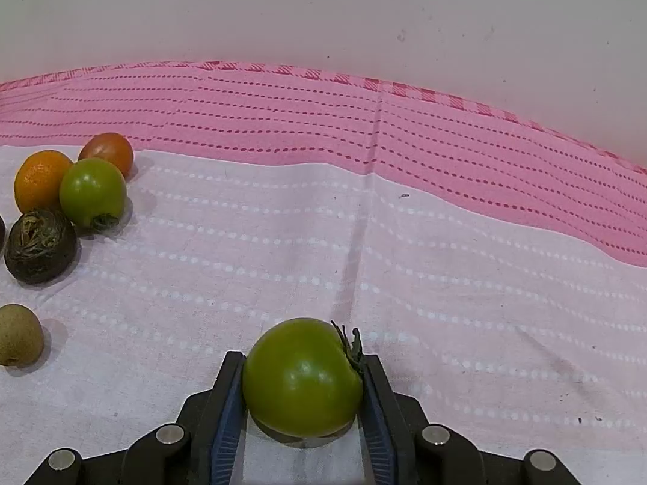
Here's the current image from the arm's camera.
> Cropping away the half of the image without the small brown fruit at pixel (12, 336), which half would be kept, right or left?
left
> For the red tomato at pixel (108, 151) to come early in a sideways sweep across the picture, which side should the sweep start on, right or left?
left
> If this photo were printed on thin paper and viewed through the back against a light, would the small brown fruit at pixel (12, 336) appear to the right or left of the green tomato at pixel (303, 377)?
right
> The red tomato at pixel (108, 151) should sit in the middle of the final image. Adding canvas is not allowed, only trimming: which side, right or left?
right
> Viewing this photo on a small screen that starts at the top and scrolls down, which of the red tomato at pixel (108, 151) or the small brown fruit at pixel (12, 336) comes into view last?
the small brown fruit
